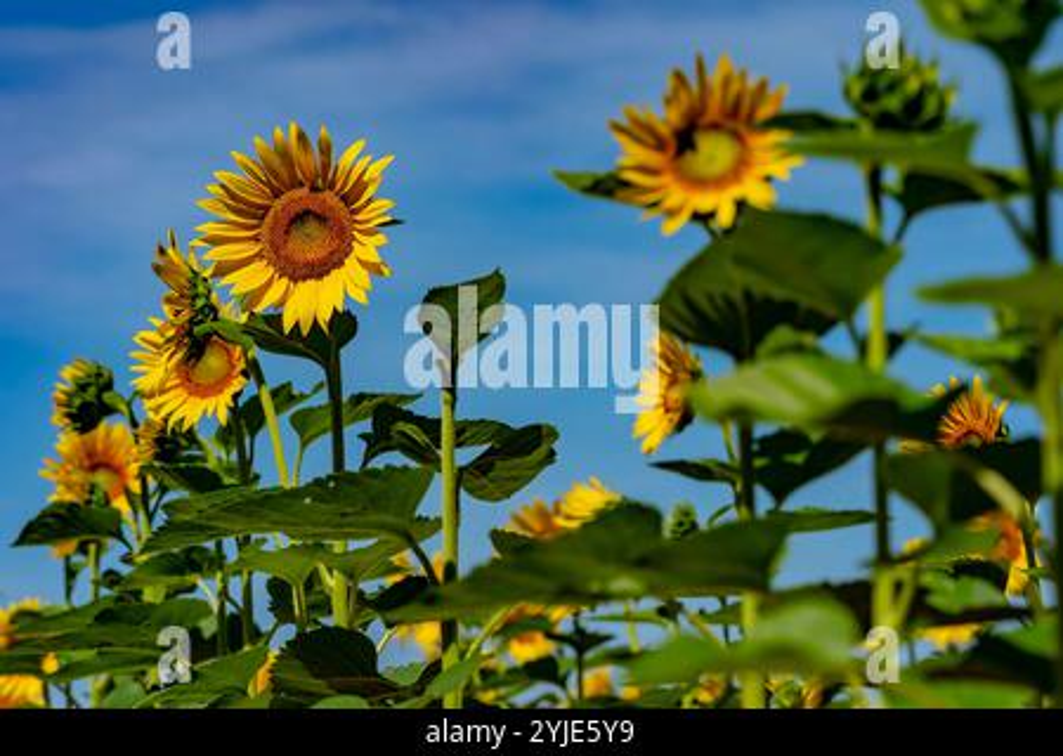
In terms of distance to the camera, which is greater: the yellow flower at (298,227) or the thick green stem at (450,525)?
The yellow flower lies farther out.

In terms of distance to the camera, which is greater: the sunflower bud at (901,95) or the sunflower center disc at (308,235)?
The sunflower center disc lies farther out.

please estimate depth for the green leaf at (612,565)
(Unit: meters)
The green leaf at (612,565) sits about 1.597 m away.

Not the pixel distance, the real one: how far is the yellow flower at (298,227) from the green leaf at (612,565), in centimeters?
Approximately 94.9 cm.

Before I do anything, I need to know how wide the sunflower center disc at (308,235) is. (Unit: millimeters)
Somewhere near 83 mm.

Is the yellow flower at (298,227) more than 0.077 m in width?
yep

